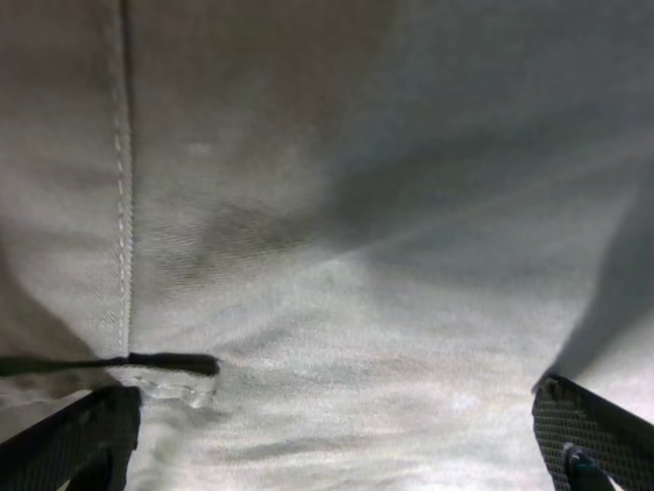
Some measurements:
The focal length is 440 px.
[request] Depth to the point at (635,70), please. [centimetres]
[reply] about 6.0 centimeters
[request] Between the point at (312,285) and the point at (200,317), how far is it? [centimetres]
[reply] about 2.2 centimeters
[request] From this vantage point, how far off is the point at (312,285)? [centimetres]
[reply] about 7.9 centimeters
[request] Is the point at (548,403) less than 17 centimeters away from where the picture was taken?
[reply] yep
[request] Work out how far the point at (288,203) is from the camera's viewpoint. [centimetres]
[reply] about 7.0 centimeters
[request] Is the point at (164,171) out past 4 centimeters from the camera?
[reply] yep
[request] Guess how far the point at (299,311) is from the lens. [centimetres]
[reply] about 8.3 centimeters
[request] Between the point at (635,70) and the point at (288,203), how far is it? [centimetres]
[reply] about 5.3 centimeters
